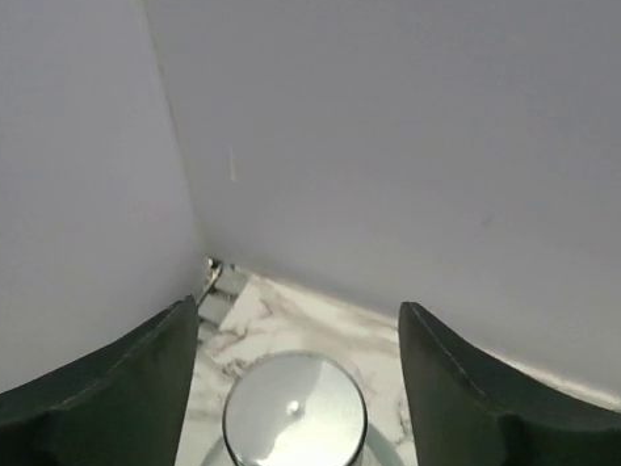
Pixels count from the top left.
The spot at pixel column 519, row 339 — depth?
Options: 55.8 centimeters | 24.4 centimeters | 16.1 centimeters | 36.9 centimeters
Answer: 36.9 centimeters
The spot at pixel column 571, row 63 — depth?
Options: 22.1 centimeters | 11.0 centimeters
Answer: 22.1 centimeters
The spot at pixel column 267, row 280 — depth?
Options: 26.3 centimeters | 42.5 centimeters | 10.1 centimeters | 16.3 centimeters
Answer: 42.5 centimeters
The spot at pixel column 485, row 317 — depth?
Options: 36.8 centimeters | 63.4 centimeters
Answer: 36.8 centimeters
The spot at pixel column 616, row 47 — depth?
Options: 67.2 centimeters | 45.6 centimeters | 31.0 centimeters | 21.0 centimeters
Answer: 21.0 centimeters
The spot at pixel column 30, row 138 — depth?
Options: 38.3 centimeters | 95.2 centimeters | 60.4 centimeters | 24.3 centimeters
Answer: 24.3 centimeters
